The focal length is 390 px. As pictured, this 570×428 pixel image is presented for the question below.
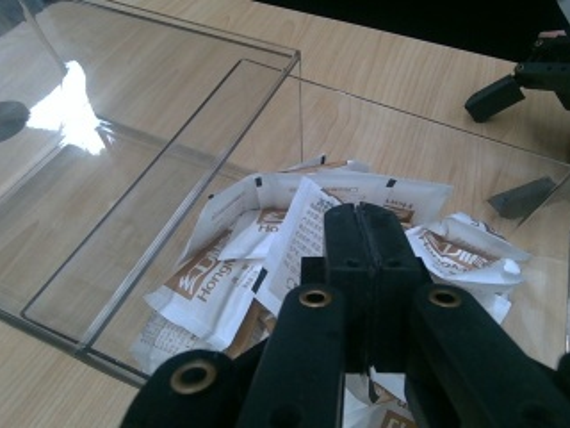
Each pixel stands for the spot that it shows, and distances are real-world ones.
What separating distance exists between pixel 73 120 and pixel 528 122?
37.0 cm

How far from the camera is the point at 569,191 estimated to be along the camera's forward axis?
15.2 cm

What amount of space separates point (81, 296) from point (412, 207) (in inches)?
7.85

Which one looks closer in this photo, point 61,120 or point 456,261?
point 456,261

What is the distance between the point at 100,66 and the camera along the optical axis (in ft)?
0.997

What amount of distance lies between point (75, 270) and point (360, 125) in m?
0.193

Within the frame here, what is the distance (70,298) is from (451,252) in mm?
216

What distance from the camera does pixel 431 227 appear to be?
0.639 ft

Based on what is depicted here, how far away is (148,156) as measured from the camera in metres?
0.299

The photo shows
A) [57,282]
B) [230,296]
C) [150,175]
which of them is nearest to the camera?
[150,175]

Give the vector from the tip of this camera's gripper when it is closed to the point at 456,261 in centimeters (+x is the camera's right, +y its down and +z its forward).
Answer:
(5.8, 1.4, 5.6)

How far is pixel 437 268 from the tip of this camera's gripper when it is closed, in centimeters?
6.5

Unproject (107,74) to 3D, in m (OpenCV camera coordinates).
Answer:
(-0.136, -0.108, 0.309)

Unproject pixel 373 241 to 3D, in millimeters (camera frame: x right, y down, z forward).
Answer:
(21, 6, 89)

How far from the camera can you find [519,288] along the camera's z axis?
0.551ft

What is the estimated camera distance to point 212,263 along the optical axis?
18.9 centimetres

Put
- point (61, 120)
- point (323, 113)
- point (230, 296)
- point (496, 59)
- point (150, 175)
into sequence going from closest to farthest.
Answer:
point (150, 175) < point (230, 296) < point (323, 113) < point (61, 120) < point (496, 59)

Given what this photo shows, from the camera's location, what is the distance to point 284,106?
20.3 centimetres

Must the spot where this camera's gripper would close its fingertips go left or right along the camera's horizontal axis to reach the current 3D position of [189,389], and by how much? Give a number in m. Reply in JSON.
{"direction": "left", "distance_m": 0.032}

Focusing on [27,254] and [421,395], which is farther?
[27,254]

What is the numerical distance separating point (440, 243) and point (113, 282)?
19.1cm

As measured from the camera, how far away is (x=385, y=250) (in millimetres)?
84

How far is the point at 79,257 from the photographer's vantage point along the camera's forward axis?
254 millimetres

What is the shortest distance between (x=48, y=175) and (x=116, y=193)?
2.13 inches

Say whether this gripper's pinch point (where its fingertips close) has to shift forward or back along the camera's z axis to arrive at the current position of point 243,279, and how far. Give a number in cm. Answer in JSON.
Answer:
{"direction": "forward", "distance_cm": 6.4}

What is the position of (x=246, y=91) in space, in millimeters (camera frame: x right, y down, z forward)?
(-18, -59, 188)

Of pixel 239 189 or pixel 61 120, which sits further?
pixel 61 120
